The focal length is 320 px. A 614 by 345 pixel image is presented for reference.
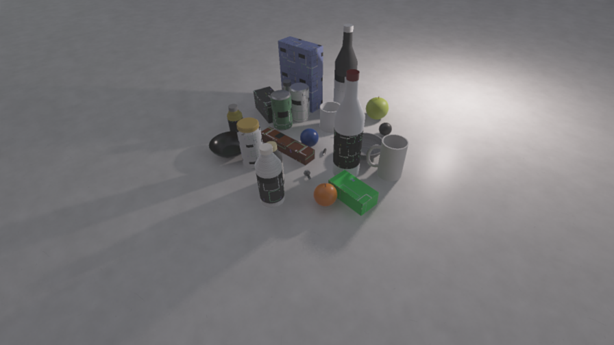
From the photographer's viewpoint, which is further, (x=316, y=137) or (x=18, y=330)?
(x=316, y=137)

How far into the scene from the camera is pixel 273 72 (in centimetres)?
144.5

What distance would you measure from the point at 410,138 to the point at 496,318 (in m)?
0.585

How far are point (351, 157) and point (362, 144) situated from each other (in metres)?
0.177

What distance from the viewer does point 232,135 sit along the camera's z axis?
3.391 feet

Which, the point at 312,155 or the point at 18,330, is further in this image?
the point at 312,155

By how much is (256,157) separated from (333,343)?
1.720 ft

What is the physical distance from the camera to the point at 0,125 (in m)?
1.157

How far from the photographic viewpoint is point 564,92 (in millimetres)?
1243

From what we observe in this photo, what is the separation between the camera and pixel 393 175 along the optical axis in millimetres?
871

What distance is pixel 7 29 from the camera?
2.044 metres

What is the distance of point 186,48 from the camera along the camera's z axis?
1.700 meters

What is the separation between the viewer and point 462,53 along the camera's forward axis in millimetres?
1561

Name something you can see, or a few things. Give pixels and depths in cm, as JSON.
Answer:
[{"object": "ball", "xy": [309, 137], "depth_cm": 97.3}, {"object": "bottle", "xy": [234, 116], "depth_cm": 102.0}, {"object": "box", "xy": [289, 146], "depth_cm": 96.1}]

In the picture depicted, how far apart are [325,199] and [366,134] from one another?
0.316 m

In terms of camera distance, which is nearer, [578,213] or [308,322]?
[308,322]

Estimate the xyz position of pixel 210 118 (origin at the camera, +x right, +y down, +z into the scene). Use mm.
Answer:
(-354, -196, 1158)

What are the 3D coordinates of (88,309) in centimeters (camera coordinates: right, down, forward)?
(-43.4, 27.1, 62.9)
